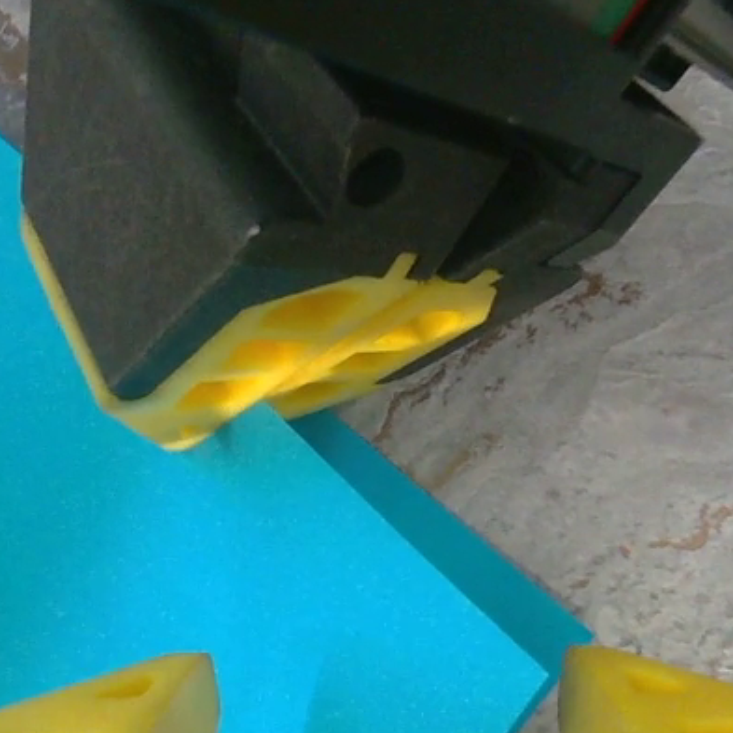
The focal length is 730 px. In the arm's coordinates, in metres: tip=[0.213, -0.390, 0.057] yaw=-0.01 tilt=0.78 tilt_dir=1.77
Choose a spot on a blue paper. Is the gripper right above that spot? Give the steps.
Blue paper: pixel (13, 545)
Spot straight below the gripper: (408, 683)
Offset right in the image ~ -0.077 m
Offset up in the image ~ 0.023 m
Image right, in the arm's axes = (cos(yaw), sin(yaw)) = (cos(-0.01), sin(-0.01)) = (1.000, -0.010)
Image up, in the arm's axes = (-sin(yaw), cos(yaw)) = (0.010, 1.000)
Move = offset right * image right + offset up * image up = -0.077 * (1.000, -0.010) + 0.023 * (0.010, 1.000) = (-0.077, 0.024) m
Goal = tip + move = (0.213, -0.390) + (-0.077, 0.024) = (0.136, -0.366) m
Length of the move = sqrt((-0.077)**2 + 0.024**2) = 0.081 m
Lined up (within 0.02 m)? 0.081 >= 0.02, so no
